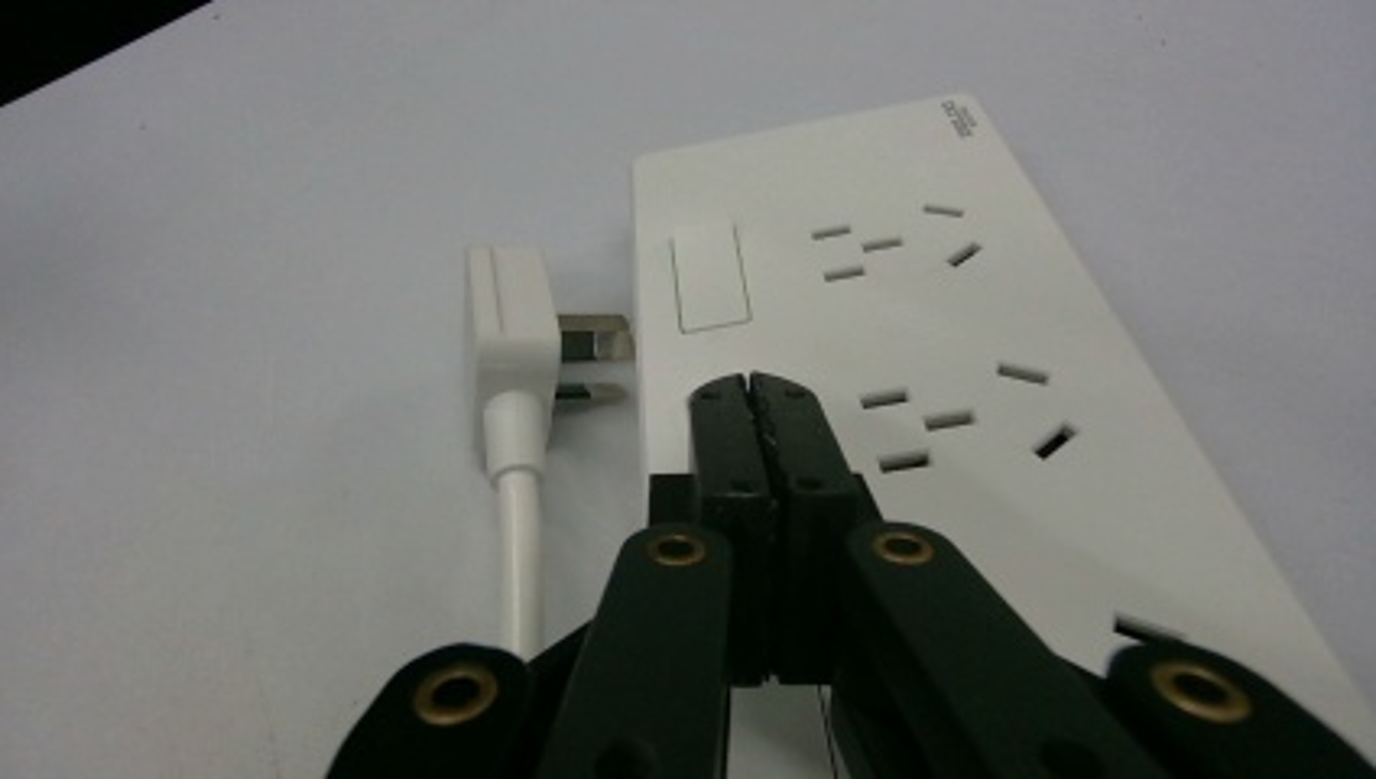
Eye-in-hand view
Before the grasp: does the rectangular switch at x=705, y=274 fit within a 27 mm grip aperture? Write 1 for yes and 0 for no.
1
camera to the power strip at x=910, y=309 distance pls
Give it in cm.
The power strip at x=910, y=309 sits about 13 cm away.
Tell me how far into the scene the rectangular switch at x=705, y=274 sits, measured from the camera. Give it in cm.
14 cm, roughly.
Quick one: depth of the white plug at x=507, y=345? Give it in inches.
It's roughly 5 in from the lens.
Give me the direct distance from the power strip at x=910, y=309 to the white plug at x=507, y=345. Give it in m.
Estimated: 0.07 m.
